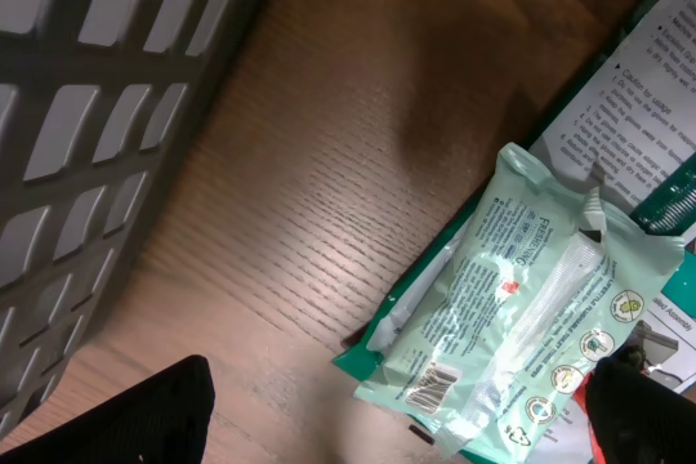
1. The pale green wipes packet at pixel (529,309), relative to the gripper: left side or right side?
Right.
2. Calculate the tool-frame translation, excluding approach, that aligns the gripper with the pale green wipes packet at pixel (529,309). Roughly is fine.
Right: 0.05 meters, down: 0.03 meters.
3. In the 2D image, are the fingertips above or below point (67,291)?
Below.
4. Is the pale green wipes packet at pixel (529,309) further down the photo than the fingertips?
No.
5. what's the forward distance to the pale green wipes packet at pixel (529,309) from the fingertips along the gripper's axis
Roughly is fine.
0.06 meters.
